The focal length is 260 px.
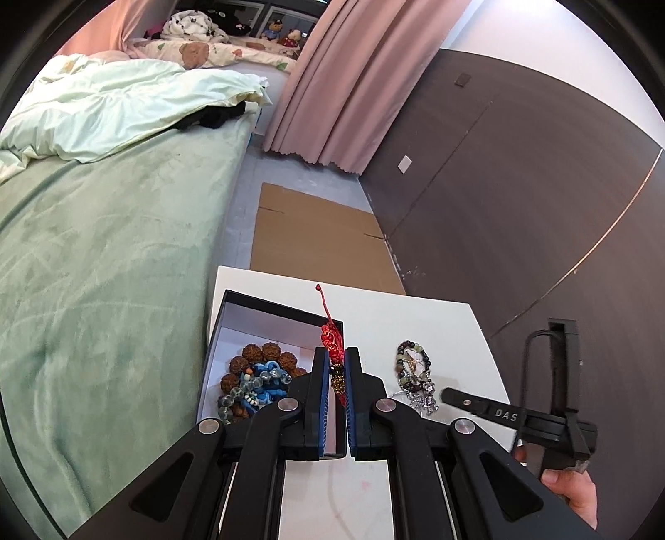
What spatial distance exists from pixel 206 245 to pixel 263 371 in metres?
0.189

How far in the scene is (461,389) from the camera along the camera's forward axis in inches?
12.47

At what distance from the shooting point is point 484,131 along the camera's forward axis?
78.7 centimetres

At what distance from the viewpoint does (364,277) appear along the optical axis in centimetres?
109.8

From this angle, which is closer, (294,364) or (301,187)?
(294,364)

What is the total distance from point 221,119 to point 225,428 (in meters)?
0.686

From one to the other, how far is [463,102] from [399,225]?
2.469 feet

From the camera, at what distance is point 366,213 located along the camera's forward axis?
147.7 centimetres

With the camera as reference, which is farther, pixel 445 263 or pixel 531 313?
pixel 445 263

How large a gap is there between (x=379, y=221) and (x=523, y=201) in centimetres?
88.9

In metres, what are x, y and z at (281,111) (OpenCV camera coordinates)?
(-0.305, -1.023, 1.195)

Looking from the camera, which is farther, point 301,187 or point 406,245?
point 301,187

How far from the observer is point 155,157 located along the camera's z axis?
341 mm

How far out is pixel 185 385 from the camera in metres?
0.185

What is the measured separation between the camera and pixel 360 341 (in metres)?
0.297

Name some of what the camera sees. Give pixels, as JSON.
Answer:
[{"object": "red cord bracelet", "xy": [331, 341]}]

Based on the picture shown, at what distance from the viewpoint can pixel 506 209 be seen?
715mm

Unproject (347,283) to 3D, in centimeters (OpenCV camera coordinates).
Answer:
(5.2, -2.1, 102.8)
